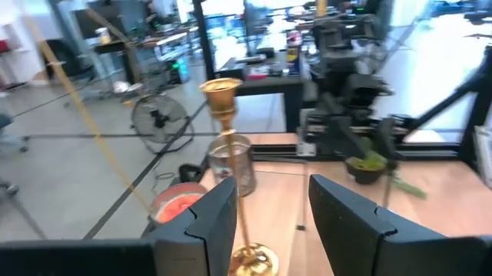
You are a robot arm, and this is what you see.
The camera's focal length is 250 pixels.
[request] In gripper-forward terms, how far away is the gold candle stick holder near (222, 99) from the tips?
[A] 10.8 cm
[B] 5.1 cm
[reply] [A]
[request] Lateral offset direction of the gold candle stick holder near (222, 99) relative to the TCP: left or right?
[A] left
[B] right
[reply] [A]
